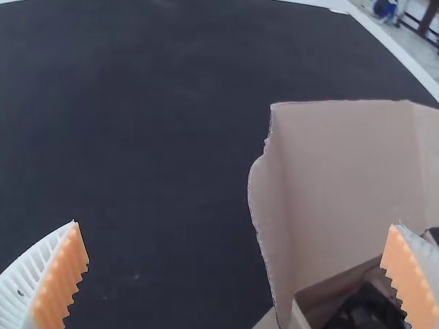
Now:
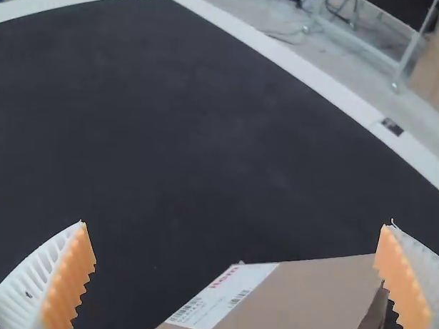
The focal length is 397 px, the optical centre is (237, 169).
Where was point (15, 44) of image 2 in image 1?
[221, 22]
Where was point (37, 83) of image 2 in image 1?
[252, 66]
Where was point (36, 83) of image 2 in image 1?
[252, 66]
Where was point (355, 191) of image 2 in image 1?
out of view
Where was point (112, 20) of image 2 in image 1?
[312, 30]
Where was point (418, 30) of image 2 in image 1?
out of view
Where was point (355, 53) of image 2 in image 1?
out of view
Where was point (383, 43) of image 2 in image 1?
out of view
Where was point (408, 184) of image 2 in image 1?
out of view
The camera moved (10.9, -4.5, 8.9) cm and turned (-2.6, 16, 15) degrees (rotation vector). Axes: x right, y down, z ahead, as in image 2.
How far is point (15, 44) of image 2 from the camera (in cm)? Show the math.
Same point in image 1: (221, 22)
Lens distortion: too large to triangulate
Estimated depth ≈ 58.1 cm
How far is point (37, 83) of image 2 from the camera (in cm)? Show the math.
Same point in image 1: (252, 66)
Lens distortion: too large to triangulate
Estimated depth ≈ 51.1 cm
